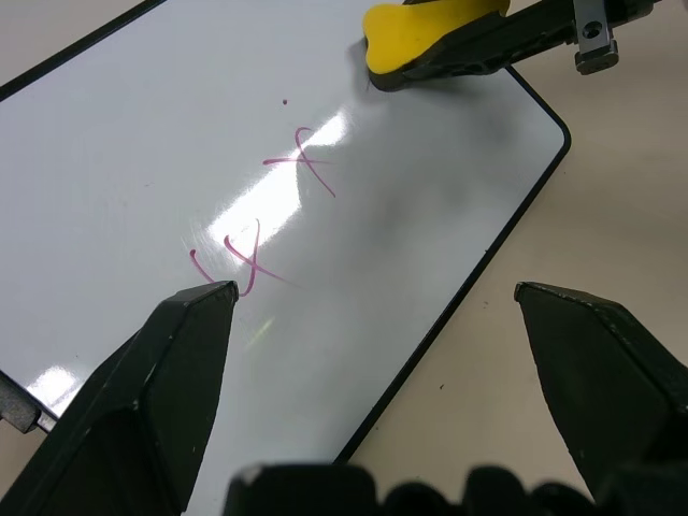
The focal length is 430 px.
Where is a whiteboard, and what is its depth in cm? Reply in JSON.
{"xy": [218, 142], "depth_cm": 19.4}
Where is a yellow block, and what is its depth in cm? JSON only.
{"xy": [400, 32], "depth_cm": 19.9}
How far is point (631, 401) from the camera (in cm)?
6.5
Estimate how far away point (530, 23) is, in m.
0.161
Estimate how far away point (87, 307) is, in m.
0.160
